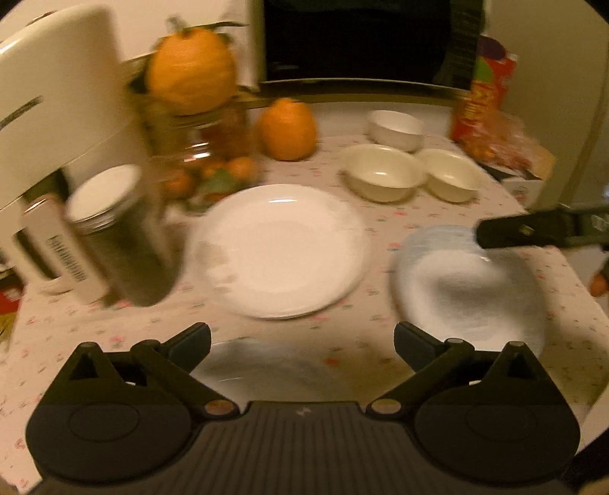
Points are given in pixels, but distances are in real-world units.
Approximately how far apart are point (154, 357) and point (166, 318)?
18.3 centimetres

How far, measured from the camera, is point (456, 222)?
0.350 meters

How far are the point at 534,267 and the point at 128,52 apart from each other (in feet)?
2.456

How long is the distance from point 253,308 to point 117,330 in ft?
0.465

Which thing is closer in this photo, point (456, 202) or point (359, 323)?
point (359, 323)

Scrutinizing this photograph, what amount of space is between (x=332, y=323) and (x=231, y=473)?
8.38 inches

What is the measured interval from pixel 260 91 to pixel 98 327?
0.443m

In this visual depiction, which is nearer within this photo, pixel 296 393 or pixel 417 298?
pixel 296 393

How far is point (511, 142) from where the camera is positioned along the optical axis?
570mm

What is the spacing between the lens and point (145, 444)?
0.137 ft

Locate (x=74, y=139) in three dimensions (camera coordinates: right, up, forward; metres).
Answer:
(-0.200, 0.106, 0.170)

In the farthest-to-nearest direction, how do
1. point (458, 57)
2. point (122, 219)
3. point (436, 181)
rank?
point (458, 57) > point (436, 181) > point (122, 219)

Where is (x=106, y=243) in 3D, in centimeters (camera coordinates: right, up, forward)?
(-15.3, 1.3, 18.2)

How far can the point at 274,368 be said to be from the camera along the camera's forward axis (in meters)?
0.212

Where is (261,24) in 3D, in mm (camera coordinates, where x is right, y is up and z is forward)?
(-58, 330, 294)

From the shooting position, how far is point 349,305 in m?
0.260

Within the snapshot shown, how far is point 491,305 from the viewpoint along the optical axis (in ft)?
0.820

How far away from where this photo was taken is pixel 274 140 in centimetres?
39.3

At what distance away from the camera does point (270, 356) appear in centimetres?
21.8

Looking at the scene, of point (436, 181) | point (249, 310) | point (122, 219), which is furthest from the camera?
point (436, 181)

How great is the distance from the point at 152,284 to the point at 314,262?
0.162 m

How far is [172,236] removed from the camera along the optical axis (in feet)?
1.021
